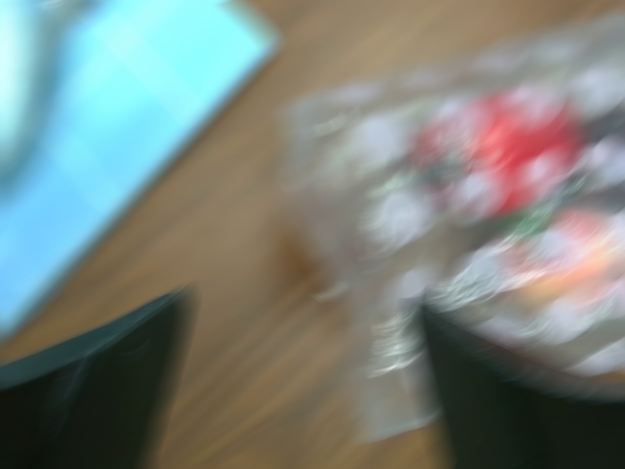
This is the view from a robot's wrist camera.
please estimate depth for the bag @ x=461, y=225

Its depth is about 21.8 cm.

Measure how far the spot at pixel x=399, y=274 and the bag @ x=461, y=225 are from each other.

Somewhere around 4.5 cm.

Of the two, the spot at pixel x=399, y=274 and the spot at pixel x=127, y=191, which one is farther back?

I think the spot at pixel x=127, y=191.

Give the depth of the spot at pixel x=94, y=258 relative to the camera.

29.5 cm.

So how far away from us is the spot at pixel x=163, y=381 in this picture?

Its depth is about 12.6 cm.

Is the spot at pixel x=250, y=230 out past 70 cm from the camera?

No

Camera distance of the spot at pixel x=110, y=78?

Approximately 28.3 cm.

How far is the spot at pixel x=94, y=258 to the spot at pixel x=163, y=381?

The distance is about 20.8 cm.

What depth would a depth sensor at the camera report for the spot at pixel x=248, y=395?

Its depth is about 29.9 cm.

